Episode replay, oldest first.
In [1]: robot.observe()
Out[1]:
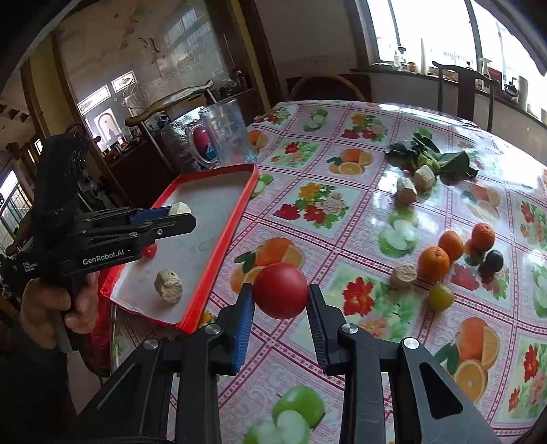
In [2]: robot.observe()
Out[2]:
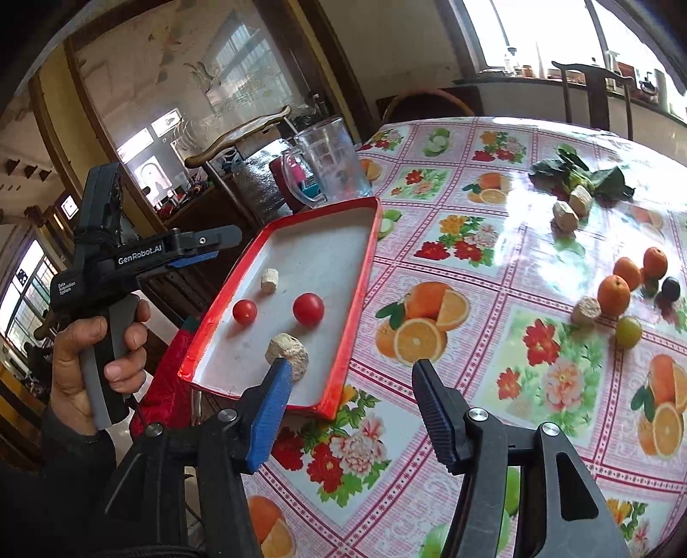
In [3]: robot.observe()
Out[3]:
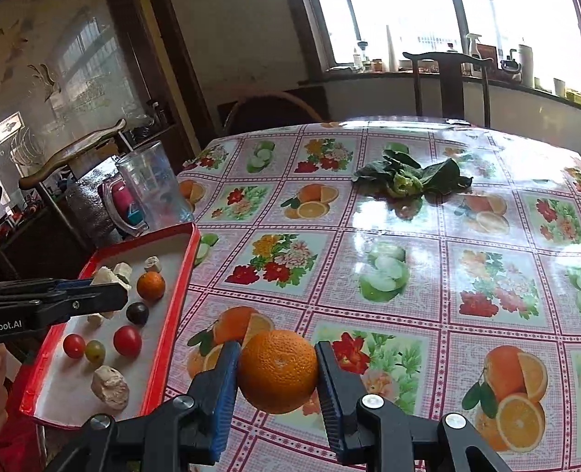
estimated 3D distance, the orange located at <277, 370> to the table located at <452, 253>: 25.7 centimeters.
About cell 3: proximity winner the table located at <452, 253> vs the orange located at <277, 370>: The orange.
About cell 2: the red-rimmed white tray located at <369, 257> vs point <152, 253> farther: The red-rimmed white tray located at <369, 257>.
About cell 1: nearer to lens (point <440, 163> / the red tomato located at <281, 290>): The red tomato located at <281, 290>.
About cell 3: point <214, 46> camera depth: 153.3 centimeters.
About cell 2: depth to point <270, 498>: 15.7 centimeters.
